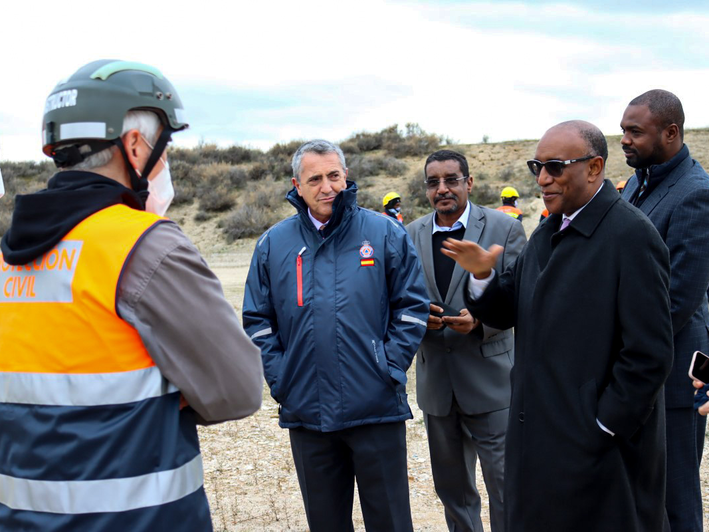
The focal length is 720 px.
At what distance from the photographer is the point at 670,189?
12.7 feet

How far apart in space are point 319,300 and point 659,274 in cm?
173

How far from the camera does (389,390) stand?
3.85m

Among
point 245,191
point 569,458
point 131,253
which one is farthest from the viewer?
point 245,191

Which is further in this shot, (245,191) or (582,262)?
(245,191)

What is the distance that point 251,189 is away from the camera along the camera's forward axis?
107 ft

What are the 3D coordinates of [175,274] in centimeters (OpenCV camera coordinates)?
(-52, 2, 207)

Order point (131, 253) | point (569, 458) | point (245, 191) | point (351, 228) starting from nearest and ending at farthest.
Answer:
1. point (131, 253)
2. point (569, 458)
3. point (351, 228)
4. point (245, 191)

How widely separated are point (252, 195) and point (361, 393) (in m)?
27.3

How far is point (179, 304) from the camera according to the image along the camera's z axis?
206cm

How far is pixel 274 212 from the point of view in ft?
96.9

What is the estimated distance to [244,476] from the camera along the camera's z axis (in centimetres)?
630

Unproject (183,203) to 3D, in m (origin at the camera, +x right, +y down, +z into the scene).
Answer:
(-7.69, -2.82, 32.27)

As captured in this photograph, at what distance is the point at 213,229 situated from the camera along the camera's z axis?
96.3 ft

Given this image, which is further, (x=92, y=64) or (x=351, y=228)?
(x=351, y=228)

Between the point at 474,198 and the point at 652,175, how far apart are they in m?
28.2

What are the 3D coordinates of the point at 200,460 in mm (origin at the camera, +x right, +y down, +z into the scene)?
(-481, 607, 2246)

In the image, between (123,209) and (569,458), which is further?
(569,458)

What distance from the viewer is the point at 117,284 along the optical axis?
2.01m

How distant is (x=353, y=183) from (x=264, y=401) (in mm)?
5112

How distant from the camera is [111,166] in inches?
88.9

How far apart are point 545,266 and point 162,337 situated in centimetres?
192

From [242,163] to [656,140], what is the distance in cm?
3558
